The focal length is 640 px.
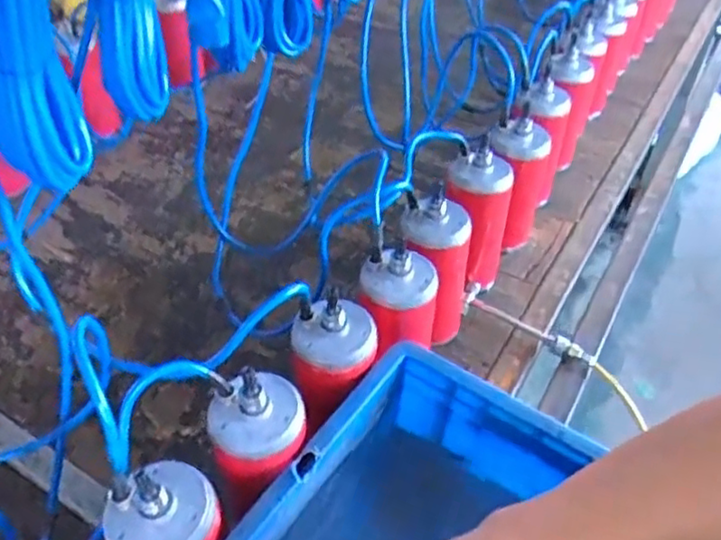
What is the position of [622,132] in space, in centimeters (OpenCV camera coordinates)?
(46.8, -24.6, 113.3)

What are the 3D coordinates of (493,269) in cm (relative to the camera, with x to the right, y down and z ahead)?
(18.9, -0.1, 90.2)

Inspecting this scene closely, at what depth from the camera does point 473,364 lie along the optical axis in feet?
2.422

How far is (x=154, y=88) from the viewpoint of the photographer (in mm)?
508

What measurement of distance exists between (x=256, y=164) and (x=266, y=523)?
2.145 feet

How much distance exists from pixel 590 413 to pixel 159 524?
137.1 cm

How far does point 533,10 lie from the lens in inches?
52.90

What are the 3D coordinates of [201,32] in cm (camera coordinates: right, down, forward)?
(-10.6, -15.8, 42.1)

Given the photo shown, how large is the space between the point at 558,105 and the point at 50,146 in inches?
25.31

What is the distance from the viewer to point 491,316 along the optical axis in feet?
2.564

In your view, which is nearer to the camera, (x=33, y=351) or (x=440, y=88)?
(x=33, y=351)

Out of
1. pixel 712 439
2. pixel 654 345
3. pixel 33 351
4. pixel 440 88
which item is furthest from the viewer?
pixel 654 345

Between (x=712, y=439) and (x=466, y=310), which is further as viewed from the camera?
(x=466, y=310)

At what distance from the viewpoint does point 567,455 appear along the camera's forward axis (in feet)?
1.719

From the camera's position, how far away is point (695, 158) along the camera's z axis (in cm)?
230.8

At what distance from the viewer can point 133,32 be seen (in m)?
0.477

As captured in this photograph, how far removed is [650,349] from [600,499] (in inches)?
63.98

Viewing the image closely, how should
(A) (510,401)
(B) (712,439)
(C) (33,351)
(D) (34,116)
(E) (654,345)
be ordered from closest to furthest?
(B) (712,439) < (D) (34,116) < (A) (510,401) < (C) (33,351) < (E) (654,345)

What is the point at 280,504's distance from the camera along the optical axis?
464 mm

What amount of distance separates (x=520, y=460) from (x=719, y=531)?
0.218 meters

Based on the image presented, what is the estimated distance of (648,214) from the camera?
0.958 meters

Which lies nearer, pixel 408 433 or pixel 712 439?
pixel 712 439

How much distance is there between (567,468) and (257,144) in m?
0.714
